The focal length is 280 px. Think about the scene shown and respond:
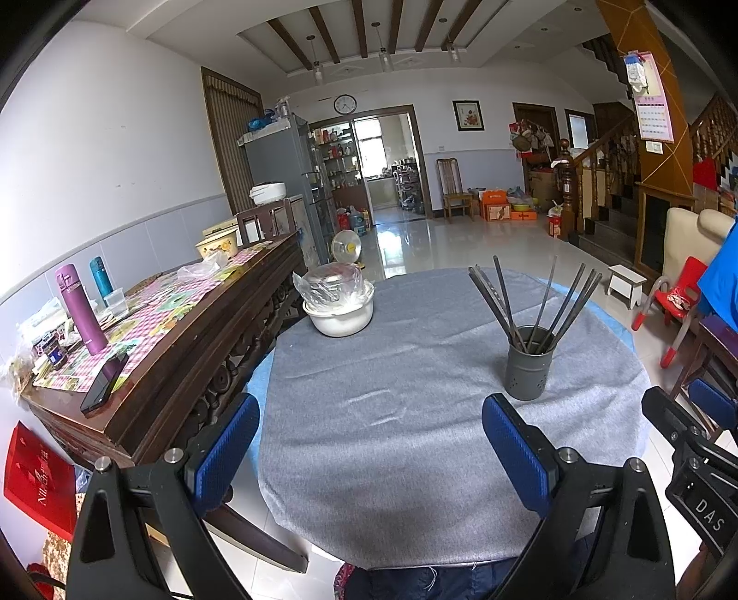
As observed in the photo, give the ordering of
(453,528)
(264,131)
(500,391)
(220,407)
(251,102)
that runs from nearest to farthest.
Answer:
(453,528)
(500,391)
(220,407)
(264,131)
(251,102)

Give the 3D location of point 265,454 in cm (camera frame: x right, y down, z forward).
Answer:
(-17.0, 22.5, 40.8)

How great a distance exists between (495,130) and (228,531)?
542.8 cm

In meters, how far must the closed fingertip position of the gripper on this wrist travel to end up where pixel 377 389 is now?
0.392

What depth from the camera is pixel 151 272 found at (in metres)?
1.322

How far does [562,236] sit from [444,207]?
2128mm

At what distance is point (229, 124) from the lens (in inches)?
86.98

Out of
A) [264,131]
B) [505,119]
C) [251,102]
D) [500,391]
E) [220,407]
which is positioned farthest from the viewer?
[505,119]

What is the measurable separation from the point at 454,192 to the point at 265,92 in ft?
11.324

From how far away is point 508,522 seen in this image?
0.243m

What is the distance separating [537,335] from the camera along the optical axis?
410 mm

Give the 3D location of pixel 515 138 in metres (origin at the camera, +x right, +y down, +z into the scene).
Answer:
(2.523, -3.077, 3.672)

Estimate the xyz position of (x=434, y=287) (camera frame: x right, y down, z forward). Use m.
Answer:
(0.198, -0.090, 0.835)

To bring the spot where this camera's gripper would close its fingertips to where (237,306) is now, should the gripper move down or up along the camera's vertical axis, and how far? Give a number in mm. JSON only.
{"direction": "up", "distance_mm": 60}

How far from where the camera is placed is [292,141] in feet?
8.079

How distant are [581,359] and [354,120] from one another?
4.737 metres

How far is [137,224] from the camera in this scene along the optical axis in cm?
119.1

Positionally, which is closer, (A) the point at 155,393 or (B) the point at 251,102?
(A) the point at 155,393

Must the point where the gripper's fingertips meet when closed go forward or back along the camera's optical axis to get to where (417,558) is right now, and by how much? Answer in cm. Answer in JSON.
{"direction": "forward", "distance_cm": 9.9}

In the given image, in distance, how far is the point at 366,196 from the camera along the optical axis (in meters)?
4.360

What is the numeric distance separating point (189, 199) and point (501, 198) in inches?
161.80

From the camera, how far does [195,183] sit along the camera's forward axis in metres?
1.767

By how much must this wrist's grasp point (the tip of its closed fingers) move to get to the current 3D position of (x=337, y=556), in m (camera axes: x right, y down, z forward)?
(-0.036, 0.247, 0.116)

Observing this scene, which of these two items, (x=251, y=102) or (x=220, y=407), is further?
(x=251, y=102)

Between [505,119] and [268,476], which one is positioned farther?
[505,119]

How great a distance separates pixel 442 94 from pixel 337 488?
5116 millimetres

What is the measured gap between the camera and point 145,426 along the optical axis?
0.292 meters
